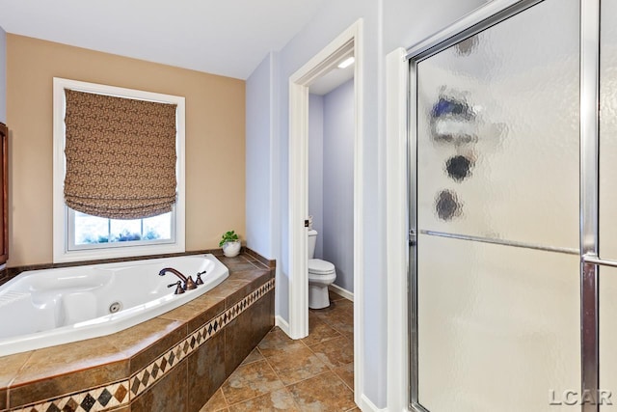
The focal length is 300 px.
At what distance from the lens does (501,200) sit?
3.64 feet

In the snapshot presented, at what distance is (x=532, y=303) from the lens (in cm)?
102

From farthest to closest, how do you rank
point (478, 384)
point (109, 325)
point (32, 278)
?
point (32, 278)
point (109, 325)
point (478, 384)

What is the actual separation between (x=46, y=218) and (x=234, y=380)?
204 centimetres

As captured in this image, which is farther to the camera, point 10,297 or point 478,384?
point 10,297

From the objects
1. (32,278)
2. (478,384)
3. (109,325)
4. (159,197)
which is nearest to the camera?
(478,384)

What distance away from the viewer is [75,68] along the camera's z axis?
2580mm

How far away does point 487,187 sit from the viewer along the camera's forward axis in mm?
1154

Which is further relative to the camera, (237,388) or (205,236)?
(205,236)

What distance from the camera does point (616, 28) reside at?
82 centimetres

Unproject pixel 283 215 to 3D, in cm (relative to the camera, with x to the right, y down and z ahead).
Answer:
(-21, 8, 262)

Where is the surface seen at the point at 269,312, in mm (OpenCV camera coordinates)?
(-340, 923, 2652)

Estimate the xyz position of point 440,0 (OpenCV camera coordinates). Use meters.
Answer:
(0.72, -1.12, 1.66)

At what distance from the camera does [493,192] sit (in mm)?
1136

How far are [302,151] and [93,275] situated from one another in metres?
1.94

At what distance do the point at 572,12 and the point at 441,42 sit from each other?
46 centimetres

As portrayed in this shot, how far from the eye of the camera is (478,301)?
3.91 ft

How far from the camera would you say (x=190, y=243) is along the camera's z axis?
10.2 ft

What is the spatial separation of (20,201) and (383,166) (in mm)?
2806

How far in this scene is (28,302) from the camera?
201 centimetres

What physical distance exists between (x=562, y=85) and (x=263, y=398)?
200cm

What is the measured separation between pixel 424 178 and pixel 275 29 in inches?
66.8

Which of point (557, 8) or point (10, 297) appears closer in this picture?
point (557, 8)
